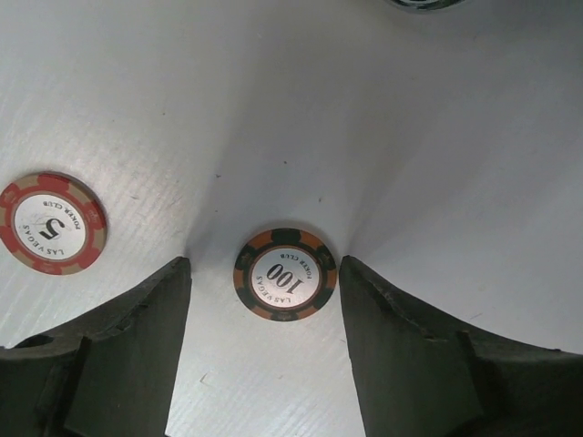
Query: Determine whether point column 138, row 173 is located at a distance greater than 30 cm from the camera. (Y/N)
Result: N
Query: Determine whether point column 184, row 94 is located at a distance greater than 17 cm from the camera. (Y/N)
Result: N
Query: Determine whether point column 252, row 177 is located at a distance greater than 20 cm from the camera. (Y/N)
Result: N
Query: Determine whether point column 354, row 410 is located at a distance greater than 30 cm from the camera. (Y/N)
Result: N
